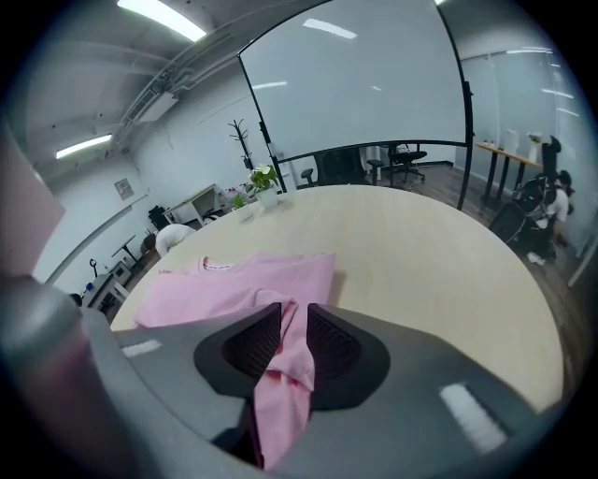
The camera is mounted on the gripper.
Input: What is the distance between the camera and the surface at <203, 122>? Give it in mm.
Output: Approximately 2158 millimetres.
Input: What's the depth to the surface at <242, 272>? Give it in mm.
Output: The camera is 243 millimetres from the surface at <242, 272>.
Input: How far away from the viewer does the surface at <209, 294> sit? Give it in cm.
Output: Approximately 21.4 centimetres.
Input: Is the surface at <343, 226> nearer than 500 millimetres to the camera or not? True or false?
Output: true
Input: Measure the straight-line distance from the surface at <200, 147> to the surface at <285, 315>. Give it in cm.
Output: It's about 371.7 centimetres.
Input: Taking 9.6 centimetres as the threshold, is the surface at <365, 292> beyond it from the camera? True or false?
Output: true
